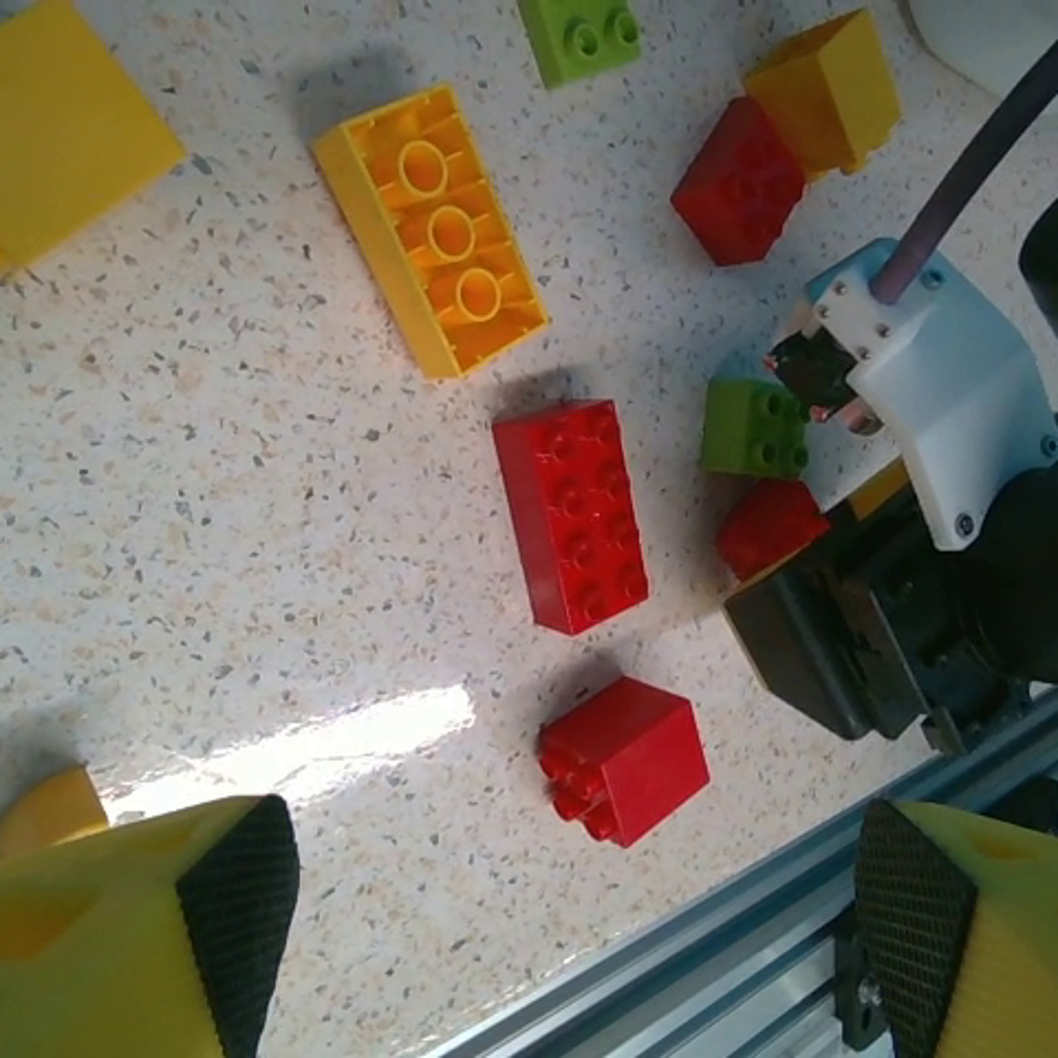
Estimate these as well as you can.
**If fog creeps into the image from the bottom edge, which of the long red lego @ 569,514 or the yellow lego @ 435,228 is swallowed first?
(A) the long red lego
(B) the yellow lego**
(A)

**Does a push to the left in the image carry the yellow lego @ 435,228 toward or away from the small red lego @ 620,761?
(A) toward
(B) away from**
(B)

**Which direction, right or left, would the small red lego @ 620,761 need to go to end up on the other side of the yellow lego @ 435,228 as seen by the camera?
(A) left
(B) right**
(A)

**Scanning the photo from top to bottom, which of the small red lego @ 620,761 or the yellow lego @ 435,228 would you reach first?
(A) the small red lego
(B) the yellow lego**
(B)

